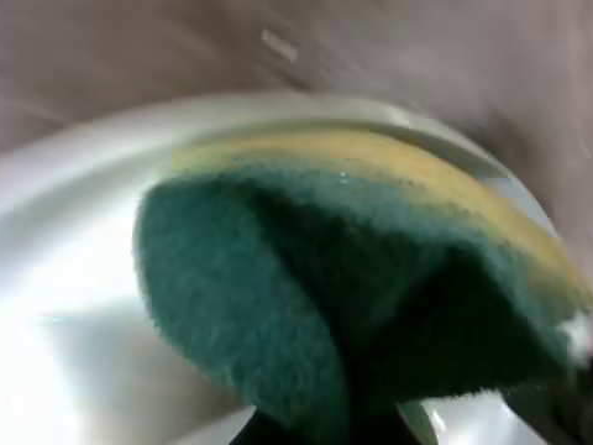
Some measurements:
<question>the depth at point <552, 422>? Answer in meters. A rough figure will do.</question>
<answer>0.11 m</answer>
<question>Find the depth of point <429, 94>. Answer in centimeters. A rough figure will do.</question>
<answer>10 cm</answer>
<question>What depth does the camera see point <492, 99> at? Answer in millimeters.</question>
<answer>109 mm</answer>
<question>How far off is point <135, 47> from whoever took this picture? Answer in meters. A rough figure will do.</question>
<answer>0.07 m</answer>
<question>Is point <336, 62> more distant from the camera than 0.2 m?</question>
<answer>No</answer>
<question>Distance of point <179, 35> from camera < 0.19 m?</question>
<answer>Yes</answer>
